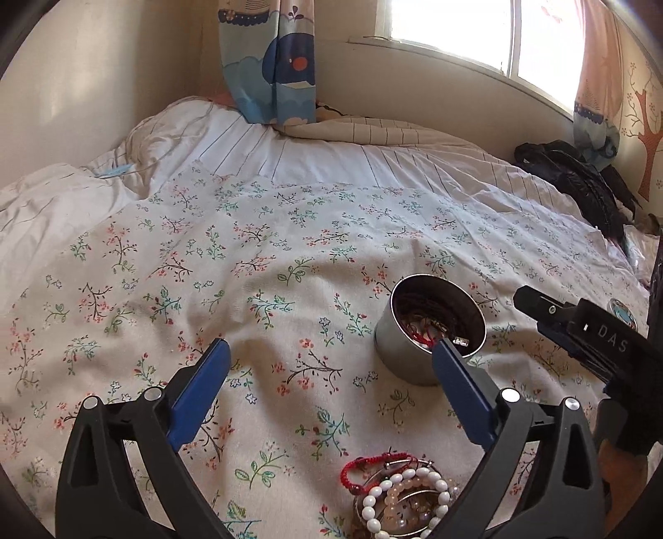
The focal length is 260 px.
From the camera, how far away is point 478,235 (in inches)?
15.07

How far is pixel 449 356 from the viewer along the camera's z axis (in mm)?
93

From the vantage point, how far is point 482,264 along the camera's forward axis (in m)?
0.308

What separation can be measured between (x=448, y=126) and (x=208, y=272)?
3.481ft

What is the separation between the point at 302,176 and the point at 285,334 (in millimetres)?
442

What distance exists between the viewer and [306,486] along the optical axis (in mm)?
126

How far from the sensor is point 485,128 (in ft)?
2.768

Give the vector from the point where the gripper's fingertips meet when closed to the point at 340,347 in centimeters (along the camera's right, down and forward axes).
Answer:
(1.0, 3.3, 8.5)

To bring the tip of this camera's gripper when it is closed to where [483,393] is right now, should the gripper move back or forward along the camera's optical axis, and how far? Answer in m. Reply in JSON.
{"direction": "back", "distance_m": 0.064}

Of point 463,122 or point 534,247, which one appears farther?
point 463,122

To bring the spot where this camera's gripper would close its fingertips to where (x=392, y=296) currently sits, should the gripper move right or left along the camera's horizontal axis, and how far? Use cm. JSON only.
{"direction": "right", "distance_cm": 5.6}

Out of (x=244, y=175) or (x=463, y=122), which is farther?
(x=463, y=122)

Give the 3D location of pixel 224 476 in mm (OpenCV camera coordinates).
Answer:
(-65, 127, 109)

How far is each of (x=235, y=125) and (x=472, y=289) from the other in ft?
2.424

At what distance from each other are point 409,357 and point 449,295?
9.3 cm

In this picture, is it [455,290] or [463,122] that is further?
[463,122]

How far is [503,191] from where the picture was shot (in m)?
0.581

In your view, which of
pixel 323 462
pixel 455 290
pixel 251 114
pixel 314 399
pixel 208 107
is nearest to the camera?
pixel 323 462

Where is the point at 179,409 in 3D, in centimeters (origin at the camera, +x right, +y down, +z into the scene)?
(-4.7, 4.4, 6.1)

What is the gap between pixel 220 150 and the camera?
0.557m

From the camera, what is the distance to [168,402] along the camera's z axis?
0.203 feet

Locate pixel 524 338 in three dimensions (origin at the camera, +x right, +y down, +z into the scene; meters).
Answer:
(0.218, 0.077, 0.216)

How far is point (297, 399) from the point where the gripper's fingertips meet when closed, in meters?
0.074

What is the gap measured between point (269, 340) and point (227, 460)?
0.103m

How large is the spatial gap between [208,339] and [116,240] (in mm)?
204

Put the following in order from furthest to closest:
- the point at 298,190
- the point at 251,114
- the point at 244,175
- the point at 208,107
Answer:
the point at 251,114 → the point at 208,107 → the point at 244,175 → the point at 298,190

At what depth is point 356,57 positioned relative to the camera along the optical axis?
2.445 feet
